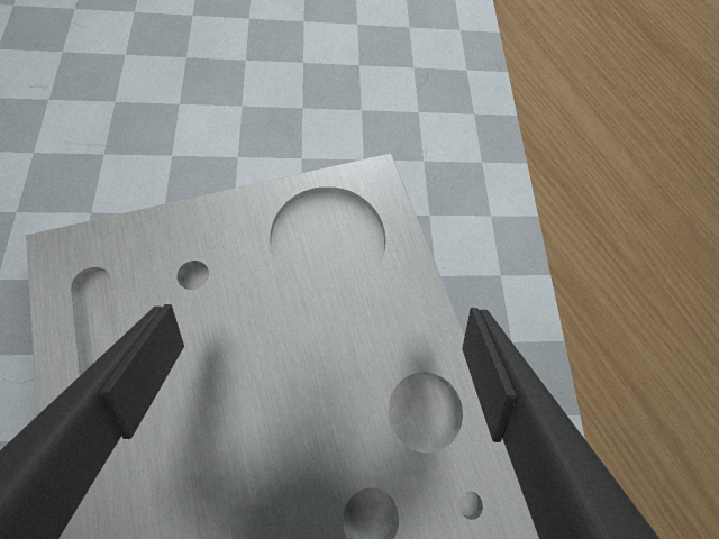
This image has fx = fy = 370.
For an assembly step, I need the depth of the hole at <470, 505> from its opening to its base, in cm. 0.4 cm
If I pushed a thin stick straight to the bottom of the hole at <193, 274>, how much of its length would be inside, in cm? 0.7 cm
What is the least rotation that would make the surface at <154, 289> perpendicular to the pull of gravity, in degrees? 0 deg
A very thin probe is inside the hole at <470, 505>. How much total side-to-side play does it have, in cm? 0.8 cm
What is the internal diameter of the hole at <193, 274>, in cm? 1.1 cm
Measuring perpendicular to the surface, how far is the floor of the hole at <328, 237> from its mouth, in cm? 0.4 cm
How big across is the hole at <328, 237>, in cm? 4.5 cm
